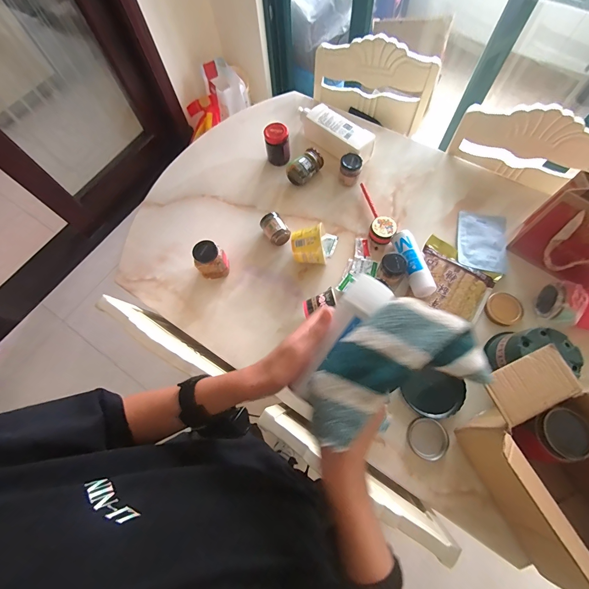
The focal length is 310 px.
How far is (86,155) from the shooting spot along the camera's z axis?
158.9 centimetres

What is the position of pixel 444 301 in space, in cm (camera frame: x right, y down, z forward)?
(34.8, 1.5, 71.7)

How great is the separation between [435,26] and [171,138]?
147.2 centimetres

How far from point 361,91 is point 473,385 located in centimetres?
93.0

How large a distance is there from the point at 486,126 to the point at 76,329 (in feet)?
6.209

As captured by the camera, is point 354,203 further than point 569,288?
Yes

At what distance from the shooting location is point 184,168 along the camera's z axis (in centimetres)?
90.4

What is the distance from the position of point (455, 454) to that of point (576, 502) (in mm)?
213

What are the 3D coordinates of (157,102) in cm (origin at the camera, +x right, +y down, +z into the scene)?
(-75.2, -105.3, 168.8)

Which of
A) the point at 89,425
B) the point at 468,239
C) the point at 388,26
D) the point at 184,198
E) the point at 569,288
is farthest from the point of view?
the point at 388,26

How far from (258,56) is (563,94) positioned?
69.54 inches

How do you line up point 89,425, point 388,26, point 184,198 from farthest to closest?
point 388,26, point 184,198, point 89,425

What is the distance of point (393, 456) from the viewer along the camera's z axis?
24.29 inches

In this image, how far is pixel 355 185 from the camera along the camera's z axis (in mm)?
847

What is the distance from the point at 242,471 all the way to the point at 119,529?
0.529 feet

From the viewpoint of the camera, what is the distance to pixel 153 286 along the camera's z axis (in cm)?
77.9

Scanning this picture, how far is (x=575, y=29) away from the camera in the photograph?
146.5 cm

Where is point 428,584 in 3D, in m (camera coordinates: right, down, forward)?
(0.564, 1.221, 1.300)

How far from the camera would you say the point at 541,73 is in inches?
72.49

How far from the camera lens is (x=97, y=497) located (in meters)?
0.237

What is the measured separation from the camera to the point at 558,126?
756 millimetres

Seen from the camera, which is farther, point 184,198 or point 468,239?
point 184,198

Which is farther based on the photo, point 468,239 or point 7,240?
point 7,240
